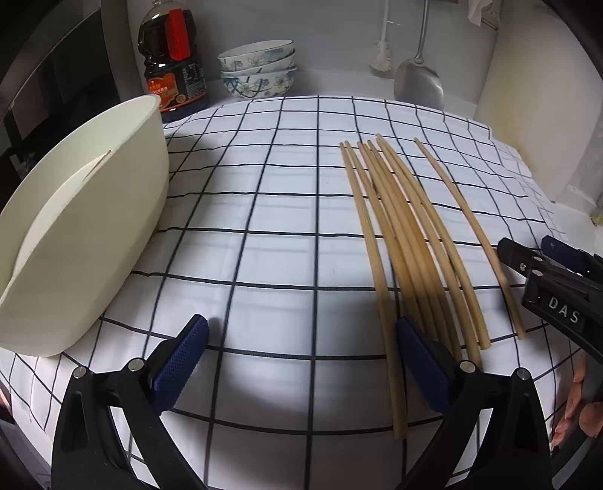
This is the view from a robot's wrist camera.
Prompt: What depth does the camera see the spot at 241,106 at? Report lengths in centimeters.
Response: 26.5cm

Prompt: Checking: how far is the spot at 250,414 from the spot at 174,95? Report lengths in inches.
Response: 15.8in

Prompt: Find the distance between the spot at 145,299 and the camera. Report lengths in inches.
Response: 4.7in

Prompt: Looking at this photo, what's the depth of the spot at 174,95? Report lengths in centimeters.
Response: 25.7cm

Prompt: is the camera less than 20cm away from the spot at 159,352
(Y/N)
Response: Y

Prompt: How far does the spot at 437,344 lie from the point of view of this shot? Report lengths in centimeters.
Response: 7.9cm

